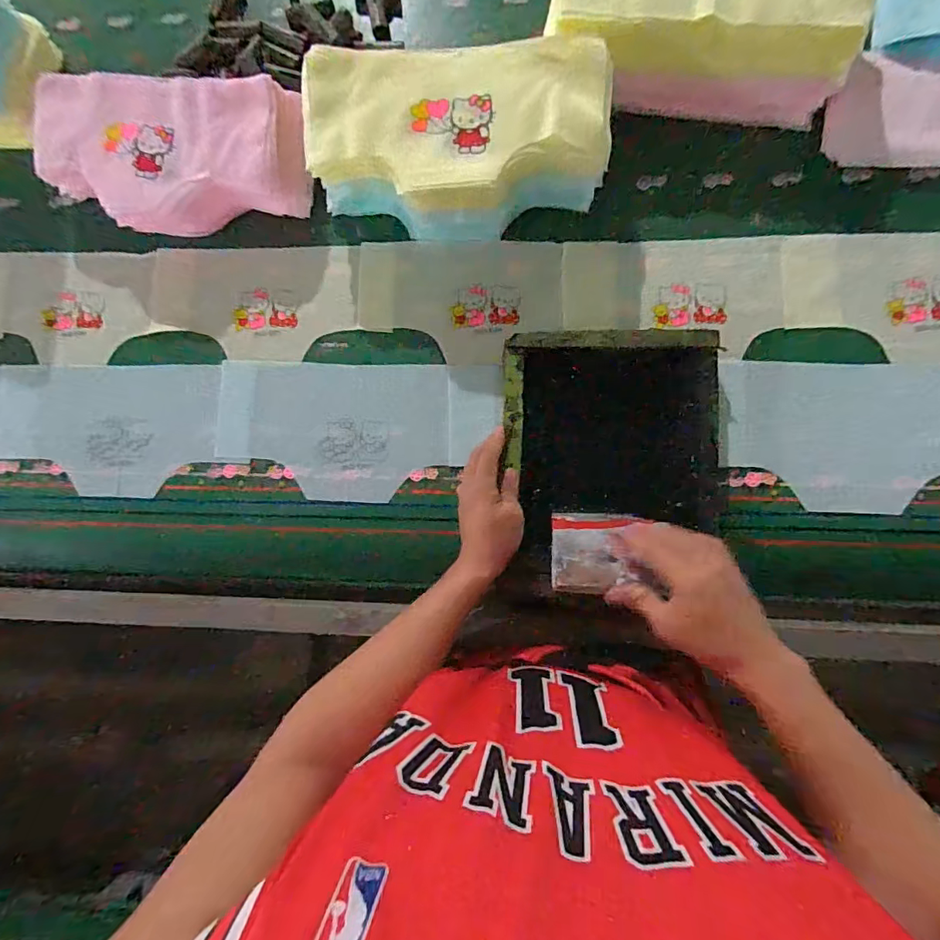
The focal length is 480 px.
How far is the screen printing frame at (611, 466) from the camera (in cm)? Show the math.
Edge pixels: (566, 331), (564, 600)
Real span ≈ 29.1 cm
Span in the image = sqrt((566 - 564)^2 + (600 - 331)^2) = 269 px
Depth = focal length * real span / span in the image = 480 * 29.1 / 269 = 51.9 cm
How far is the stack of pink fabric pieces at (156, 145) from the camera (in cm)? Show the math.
Edge pixels: (32, 156), (305, 159)
Real span ≈ 33.1 cm
Span in the image = sqrt((305 - 32)^2 + (159 - 156)^2) = 273 px
Depth = focal length * real span / span in the image = 480 * 33.1 / 273 = 58.2 cm
